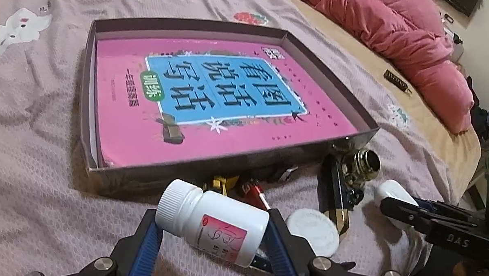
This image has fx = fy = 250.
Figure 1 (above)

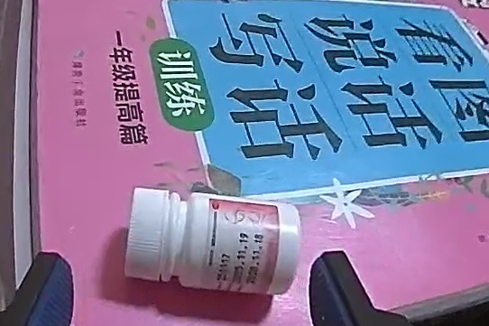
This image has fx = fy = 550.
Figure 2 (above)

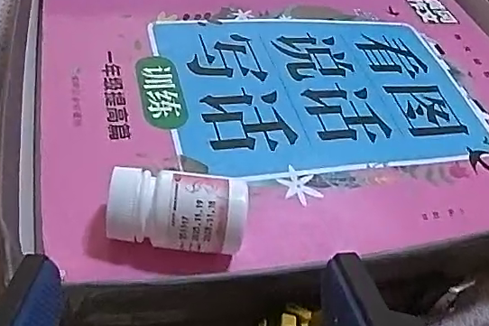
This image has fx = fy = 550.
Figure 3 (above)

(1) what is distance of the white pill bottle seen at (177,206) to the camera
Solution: 17.8cm.
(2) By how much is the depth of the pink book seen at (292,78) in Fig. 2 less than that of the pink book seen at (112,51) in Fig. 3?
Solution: 4.8cm.
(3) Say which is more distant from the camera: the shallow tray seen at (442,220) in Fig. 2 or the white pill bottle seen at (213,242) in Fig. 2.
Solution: The shallow tray.
